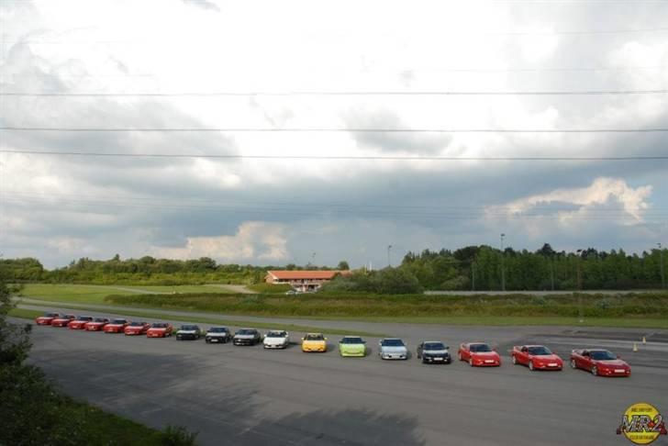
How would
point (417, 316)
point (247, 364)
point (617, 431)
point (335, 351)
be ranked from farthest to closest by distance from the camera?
point (417, 316), point (335, 351), point (247, 364), point (617, 431)

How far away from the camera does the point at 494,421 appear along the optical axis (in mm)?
16719

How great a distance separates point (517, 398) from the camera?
20250 mm

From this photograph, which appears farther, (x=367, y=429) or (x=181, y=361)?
(x=181, y=361)

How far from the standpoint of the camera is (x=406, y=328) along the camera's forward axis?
186 feet

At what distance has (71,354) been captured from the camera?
34406 mm

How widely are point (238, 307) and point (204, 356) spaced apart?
4601cm

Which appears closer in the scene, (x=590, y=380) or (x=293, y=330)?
(x=590, y=380)

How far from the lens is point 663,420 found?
55.0 feet

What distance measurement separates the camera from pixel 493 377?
25562mm

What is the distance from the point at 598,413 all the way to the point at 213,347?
28.5 m

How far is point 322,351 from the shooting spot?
36.7 m

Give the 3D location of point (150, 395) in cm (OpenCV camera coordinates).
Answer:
(-746, 702, 2131)

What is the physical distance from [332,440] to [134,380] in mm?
13818

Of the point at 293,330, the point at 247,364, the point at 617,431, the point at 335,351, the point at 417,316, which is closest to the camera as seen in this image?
the point at 617,431

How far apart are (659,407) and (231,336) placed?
3482 centimetres

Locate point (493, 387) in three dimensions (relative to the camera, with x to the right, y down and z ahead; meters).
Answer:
(6.89, 7.13, 22.73)

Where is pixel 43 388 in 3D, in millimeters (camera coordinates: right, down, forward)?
(-4920, 2806, 8898)

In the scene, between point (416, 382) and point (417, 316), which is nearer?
point (416, 382)

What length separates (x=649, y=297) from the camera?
77062 millimetres

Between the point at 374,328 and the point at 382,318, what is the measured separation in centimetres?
1221

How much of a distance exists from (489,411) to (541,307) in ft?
181

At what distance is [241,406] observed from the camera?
761 inches
